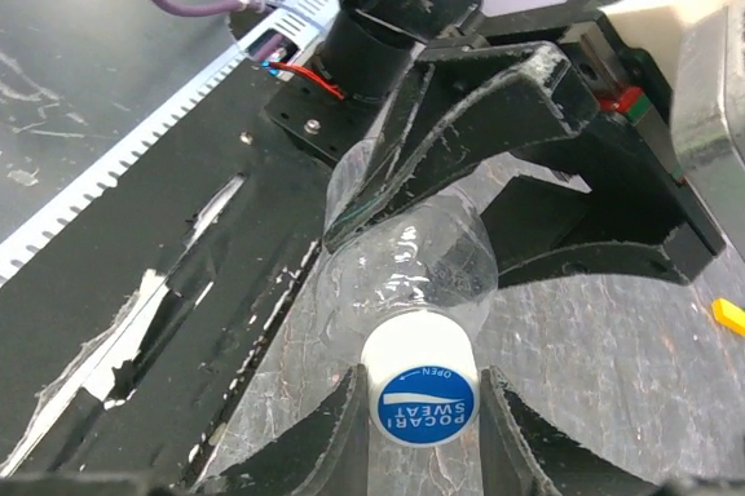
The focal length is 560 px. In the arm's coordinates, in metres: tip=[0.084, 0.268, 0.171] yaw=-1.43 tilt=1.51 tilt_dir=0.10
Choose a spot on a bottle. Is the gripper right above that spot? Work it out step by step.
Bottle: at (406, 280)
Going straight down, the gripper lands at: (427, 374)
Error right in the picture: about -0.006 m
Error up in the picture: about 0.030 m
Picture right, in the arm's axes = (cos(yaw), sin(yaw)) = (cos(-1.43), sin(-1.43)) = (0.140, -0.990)
Picture up, in the arm's axes = (-sin(yaw), cos(yaw)) = (0.990, 0.140)
Move = error right * picture right + error up * picture up = -0.006 * (0.140, -0.990) + 0.030 * (0.990, 0.140) = (0.029, 0.010) m
Goal = tip + move = (0.084, 0.268) + (0.029, 0.010) = (0.113, 0.278) m
Length of the move = sqrt(0.029^2 + 0.010^2) = 0.031 m
Lined up (within 0.02 m)? 0.031 >= 0.02, so no
